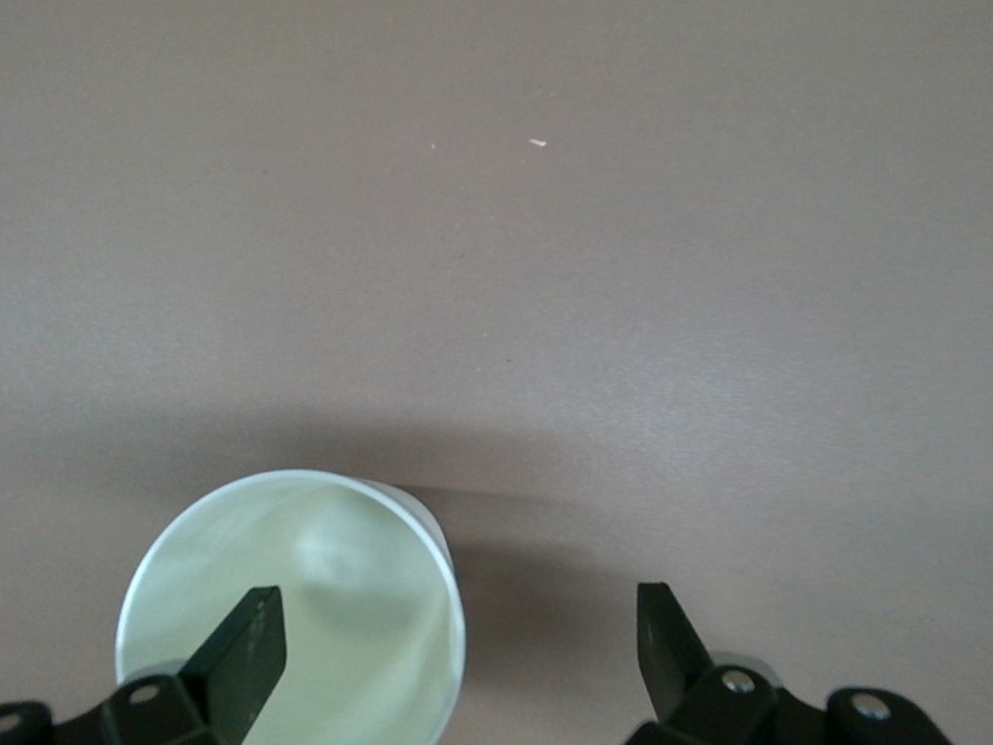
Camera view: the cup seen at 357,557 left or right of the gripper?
left
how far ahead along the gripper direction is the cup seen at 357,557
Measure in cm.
4.5
